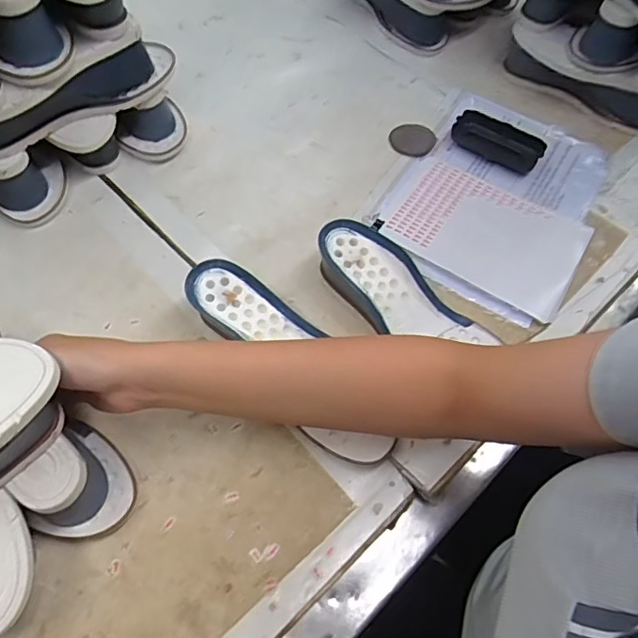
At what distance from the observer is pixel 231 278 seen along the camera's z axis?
50.8cm

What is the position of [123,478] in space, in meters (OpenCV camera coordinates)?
(-0.165, 0.135, 0.446)

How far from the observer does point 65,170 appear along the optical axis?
2.014ft

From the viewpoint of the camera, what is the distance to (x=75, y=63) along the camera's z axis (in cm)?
51.9

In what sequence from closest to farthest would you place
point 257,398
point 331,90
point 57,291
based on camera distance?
point 257,398 → point 57,291 → point 331,90

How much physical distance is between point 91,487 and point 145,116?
1.438 ft

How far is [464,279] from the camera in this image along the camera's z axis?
0.57 m

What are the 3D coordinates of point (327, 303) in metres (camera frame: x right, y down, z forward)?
(0.009, -0.015, 0.554)

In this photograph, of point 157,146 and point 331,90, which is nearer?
point 157,146

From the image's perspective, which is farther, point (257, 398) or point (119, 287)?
point (119, 287)

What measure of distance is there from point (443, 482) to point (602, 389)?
20.5 cm

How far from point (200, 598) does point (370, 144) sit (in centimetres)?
53.4

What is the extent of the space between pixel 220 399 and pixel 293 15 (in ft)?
2.20

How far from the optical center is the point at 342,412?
0.40 m

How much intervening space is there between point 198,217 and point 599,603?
19.95 inches

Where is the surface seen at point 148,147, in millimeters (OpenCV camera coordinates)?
(-206, -208, 648)

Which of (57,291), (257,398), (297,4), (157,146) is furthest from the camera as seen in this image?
(297,4)

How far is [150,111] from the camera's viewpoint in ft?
2.11

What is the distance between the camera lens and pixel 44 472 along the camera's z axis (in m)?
0.39

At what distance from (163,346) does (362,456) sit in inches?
7.68

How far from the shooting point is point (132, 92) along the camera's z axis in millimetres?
591

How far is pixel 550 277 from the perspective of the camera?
58.4cm

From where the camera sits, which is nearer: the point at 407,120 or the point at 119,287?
the point at 119,287
